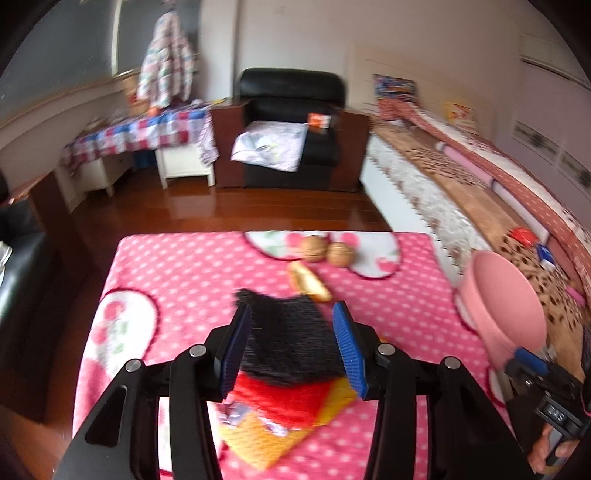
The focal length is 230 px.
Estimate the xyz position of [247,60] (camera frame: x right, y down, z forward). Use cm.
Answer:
(-37.5, -152.8, 132.3)

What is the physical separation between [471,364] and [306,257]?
26.8 cm

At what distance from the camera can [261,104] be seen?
139.0 centimetres

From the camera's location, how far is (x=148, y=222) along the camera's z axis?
1.127 m

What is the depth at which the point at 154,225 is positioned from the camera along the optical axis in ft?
3.633

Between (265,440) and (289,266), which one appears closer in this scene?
(265,440)

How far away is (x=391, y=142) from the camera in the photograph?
97.5cm

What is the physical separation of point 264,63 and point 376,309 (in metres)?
1.943

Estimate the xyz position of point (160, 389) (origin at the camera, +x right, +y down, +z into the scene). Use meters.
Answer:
(-0.048, 0.050, 0.060)

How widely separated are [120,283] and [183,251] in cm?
10.5

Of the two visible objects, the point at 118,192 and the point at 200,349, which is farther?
the point at 118,192

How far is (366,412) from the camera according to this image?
0.172 meters

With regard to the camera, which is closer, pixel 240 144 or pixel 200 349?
pixel 200 349

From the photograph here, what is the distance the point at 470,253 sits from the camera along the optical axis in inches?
21.62

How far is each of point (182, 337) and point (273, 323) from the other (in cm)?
11.6

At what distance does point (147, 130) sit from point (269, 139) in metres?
0.768

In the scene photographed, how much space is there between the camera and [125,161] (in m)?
1.424

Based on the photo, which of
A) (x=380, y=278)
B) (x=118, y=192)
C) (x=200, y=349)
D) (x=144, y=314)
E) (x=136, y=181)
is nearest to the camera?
(x=200, y=349)

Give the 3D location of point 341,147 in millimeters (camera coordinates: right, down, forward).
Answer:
(277, -610, 1225)

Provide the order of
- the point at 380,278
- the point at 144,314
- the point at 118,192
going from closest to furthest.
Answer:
the point at 144,314
the point at 380,278
the point at 118,192

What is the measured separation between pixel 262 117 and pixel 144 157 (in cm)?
111.0

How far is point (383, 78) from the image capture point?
1306mm

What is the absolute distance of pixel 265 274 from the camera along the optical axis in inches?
11.26
